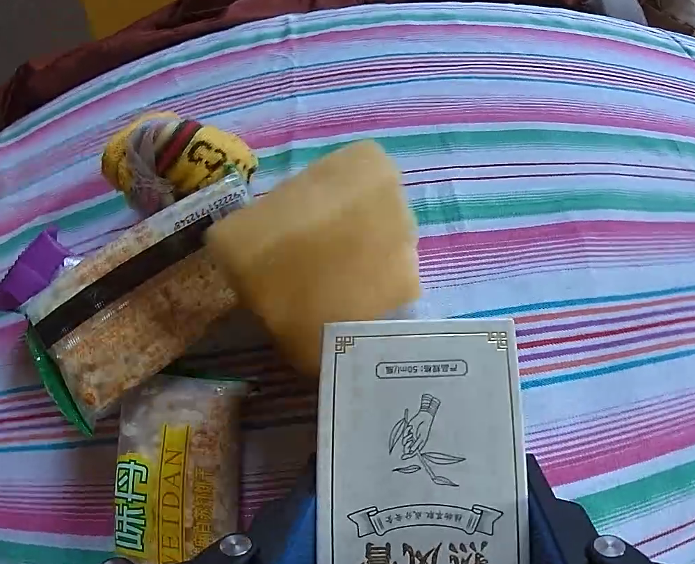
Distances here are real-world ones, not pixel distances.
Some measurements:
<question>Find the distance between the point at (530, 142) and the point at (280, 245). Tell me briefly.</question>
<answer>About 161 mm apart.</answer>
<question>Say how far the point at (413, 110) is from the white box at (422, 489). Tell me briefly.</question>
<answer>About 196 mm.</answer>
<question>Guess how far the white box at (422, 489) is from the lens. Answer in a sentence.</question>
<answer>That's 91 mm.</answer>
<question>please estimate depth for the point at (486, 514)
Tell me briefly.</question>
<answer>Close to 85 mm.</answer>
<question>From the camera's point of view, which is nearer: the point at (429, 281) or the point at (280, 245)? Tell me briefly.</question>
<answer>Should be the point at (280, 245).</answer>
